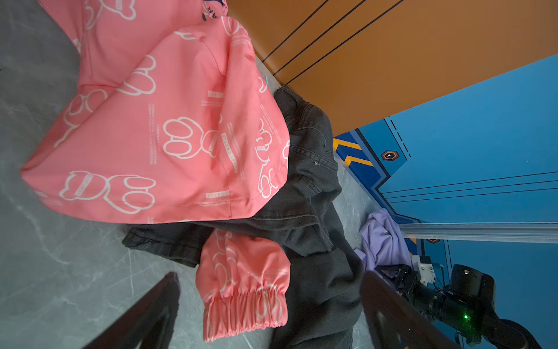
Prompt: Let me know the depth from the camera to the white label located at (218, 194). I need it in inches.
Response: It's about 8.6 inches away.

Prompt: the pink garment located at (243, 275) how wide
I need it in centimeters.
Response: That'd be about 9.3 centimeters.

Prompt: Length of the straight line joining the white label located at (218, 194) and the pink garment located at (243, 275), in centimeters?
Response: Roughly 8.3 centimeters.

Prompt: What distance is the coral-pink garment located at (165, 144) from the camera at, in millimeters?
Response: I'd say 188 millimeters.

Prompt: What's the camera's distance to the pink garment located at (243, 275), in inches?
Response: 7.5 inches or so.

